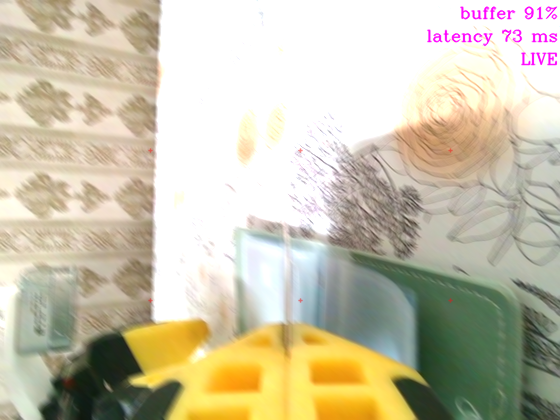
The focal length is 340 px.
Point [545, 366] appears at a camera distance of 2.9 inches.
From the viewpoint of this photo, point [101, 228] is 22.3 inches away.
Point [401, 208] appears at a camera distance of 4.3 inches.
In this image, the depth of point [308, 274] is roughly 5.7 inches.
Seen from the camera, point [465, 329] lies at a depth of 3.4 inches.
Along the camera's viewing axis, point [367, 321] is 4.6 inches out.
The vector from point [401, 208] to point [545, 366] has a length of 2.1 inches.
